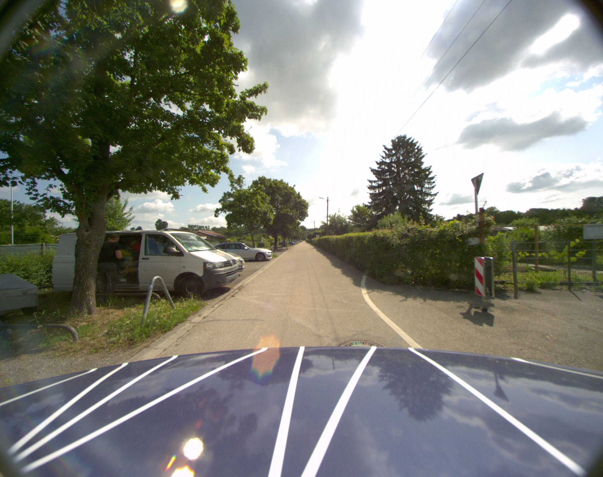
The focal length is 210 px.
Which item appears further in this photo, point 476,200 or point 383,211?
point 383,211

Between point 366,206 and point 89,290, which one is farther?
point 366,206

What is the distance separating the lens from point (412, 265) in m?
6.42

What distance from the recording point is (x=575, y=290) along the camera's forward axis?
554 centimetres

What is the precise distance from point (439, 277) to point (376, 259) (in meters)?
1.96

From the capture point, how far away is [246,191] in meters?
16.6

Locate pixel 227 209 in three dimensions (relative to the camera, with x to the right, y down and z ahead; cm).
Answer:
(-569, -241, 1600)

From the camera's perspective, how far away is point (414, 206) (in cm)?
2968

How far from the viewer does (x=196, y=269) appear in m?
5.47

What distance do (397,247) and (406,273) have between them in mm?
867

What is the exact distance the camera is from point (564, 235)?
980 centimetres

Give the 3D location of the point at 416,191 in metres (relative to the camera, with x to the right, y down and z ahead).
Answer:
(16.69, -7.26, 31.13)

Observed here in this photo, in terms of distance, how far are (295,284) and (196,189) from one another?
4.91m

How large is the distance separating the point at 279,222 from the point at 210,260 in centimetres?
2289

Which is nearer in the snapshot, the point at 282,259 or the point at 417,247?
the point at 417,247

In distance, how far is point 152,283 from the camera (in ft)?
18.1

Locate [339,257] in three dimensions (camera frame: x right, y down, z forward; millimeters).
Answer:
(2760, 1229, 15862)

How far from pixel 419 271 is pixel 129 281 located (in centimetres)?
814

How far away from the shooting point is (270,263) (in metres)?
15.2

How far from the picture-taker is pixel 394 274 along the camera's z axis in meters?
6.89

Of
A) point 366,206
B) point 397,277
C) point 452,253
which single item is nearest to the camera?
point 452,253

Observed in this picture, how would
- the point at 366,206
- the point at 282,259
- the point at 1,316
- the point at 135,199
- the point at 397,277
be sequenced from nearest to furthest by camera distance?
the point at 1,316 < the point at 135,199 < the point at 397,277 < the point at 282,259 < the point at 366,206

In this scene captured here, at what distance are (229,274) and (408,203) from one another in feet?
98.5
